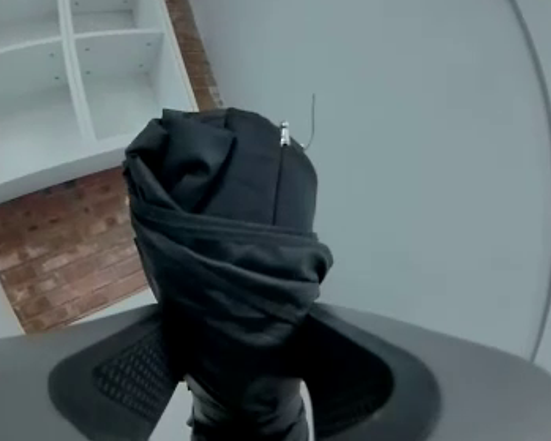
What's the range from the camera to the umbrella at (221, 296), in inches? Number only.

3.2

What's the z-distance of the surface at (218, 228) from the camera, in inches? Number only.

3.1

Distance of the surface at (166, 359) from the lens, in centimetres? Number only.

9.0

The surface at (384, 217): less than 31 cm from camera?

No.

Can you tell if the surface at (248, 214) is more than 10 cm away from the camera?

No.

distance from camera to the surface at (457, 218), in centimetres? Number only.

52.7

